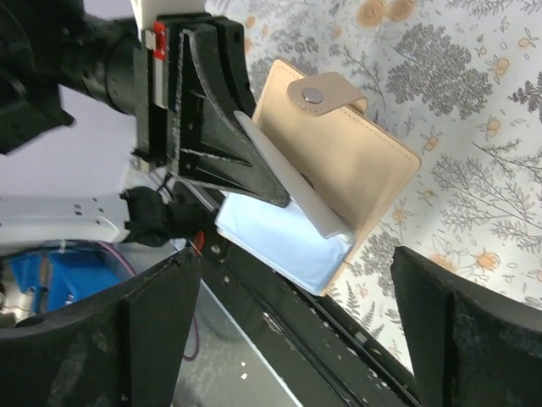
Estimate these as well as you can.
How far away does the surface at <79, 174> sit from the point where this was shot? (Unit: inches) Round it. 33 inches
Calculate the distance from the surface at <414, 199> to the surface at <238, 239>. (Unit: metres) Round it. 0.22 metres
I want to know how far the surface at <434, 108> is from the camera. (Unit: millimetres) 389 millimetres
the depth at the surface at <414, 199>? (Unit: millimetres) 400 millimetres
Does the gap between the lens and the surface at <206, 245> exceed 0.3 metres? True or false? True
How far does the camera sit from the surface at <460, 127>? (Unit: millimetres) 368 millimetres
